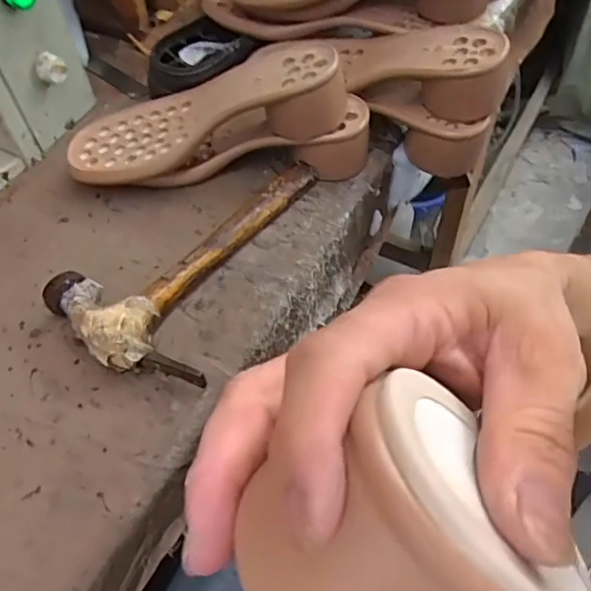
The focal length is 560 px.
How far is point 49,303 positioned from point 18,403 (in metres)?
0.076

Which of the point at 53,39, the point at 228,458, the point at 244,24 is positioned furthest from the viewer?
the point at 244,24

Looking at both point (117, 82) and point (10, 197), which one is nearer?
point (10, 197)

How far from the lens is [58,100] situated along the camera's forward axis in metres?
0.554

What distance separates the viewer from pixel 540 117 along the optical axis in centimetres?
145.9

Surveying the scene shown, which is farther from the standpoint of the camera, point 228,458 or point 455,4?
point 455,4

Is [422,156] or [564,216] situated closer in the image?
[422,156]

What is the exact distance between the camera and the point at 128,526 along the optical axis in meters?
0.346

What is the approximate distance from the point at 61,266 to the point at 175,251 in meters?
0.095

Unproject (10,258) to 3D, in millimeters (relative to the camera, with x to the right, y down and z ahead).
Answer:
(-243, -31, 477)

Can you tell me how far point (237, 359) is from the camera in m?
0.409

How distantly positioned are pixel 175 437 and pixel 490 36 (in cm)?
40.1

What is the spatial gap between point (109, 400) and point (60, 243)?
0.165 meters

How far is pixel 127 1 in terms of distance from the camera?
0.629 meters

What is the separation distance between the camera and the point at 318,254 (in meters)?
0.461

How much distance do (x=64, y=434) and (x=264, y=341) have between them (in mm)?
151

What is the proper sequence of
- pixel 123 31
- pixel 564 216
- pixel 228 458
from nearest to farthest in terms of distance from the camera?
pixel 228 458 → pixel 123 31 → pixel 564 216

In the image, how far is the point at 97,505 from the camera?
35.0cm

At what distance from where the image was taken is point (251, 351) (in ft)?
1.356

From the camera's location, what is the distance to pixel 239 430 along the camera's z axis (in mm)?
154

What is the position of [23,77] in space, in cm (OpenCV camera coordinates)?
(-24.9, -20.0, 51.3)

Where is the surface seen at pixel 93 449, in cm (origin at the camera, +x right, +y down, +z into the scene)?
(-13.4, 10.2, 37.1)

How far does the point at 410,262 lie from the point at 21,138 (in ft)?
2.429
